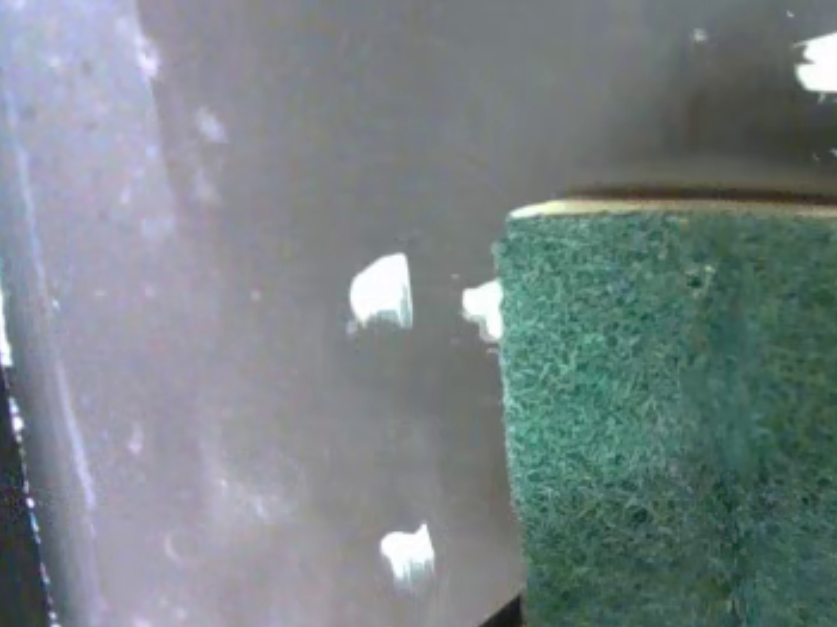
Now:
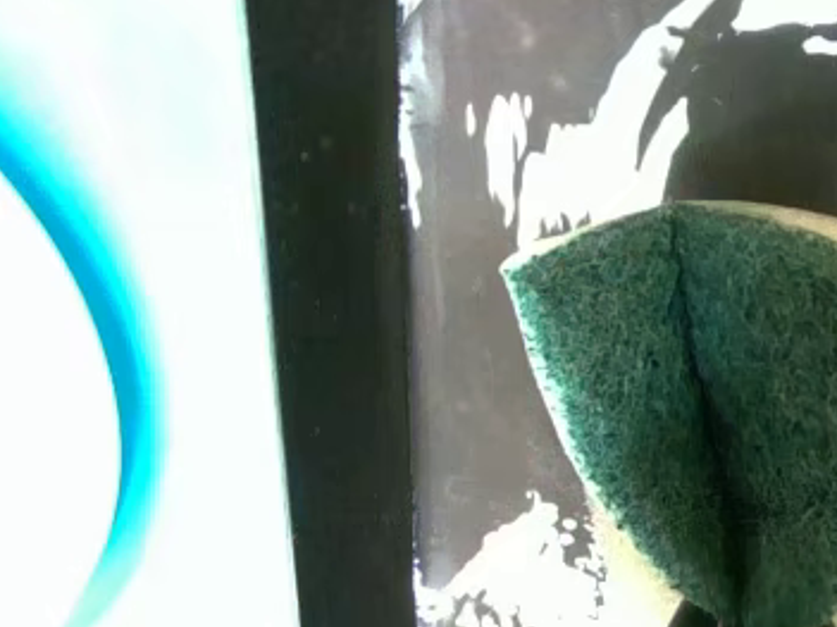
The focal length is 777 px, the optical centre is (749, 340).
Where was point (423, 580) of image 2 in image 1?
out of view
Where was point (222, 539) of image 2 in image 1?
out of view
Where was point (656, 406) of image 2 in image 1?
moved
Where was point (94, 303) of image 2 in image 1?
out of view
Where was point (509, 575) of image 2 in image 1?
out of view
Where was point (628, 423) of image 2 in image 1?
moved
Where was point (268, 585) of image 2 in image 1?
out of view
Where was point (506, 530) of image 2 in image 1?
out of view
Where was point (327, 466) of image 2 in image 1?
out of view
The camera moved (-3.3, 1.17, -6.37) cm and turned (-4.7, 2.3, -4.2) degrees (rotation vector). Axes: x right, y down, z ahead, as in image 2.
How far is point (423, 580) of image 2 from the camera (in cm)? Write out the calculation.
In image 1: out of view, so can't triangulate
Estimated depth ≈ 19.2 cm
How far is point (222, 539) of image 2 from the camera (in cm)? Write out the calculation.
In image 1: out of view, so can't triangulate
Estimated depth ≈ 19.2 cm
